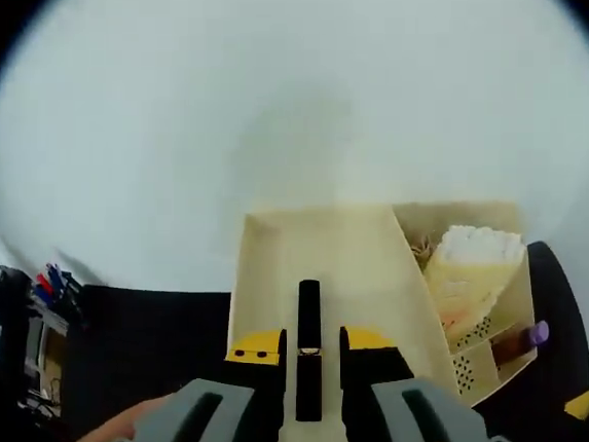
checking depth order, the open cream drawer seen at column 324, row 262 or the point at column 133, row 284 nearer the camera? the open cream drawer seen at column 324, row 262
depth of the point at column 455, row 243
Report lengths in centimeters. roughly 12.8 cm
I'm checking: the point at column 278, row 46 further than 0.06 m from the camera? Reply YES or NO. YES
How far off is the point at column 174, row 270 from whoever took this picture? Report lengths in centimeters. roughly 25.0 cm
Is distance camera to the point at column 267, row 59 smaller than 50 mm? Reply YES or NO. NO
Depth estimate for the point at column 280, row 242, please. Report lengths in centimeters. roughly 16.7 cm
